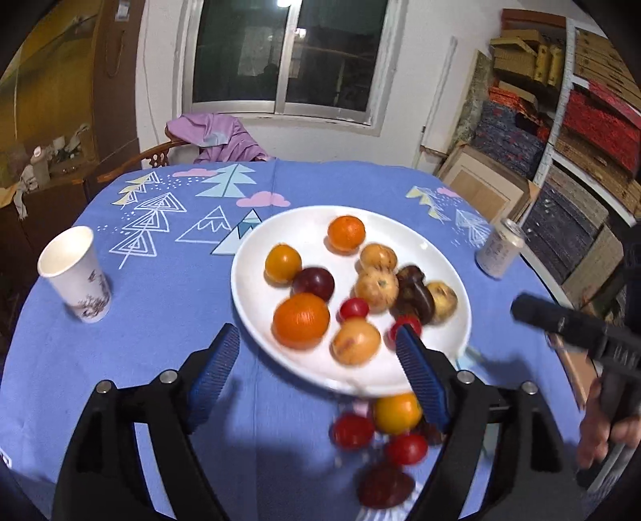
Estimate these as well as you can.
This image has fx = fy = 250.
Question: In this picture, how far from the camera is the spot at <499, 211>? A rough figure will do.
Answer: About 98 cm

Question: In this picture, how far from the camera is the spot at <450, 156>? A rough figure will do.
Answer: About 130 cm

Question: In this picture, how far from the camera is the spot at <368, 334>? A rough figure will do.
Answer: About 19 cm

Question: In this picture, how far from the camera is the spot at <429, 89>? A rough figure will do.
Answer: About 108 cm

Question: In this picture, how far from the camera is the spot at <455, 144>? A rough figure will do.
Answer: About 128 cm

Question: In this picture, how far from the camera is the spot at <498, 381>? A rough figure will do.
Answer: About 20 cm

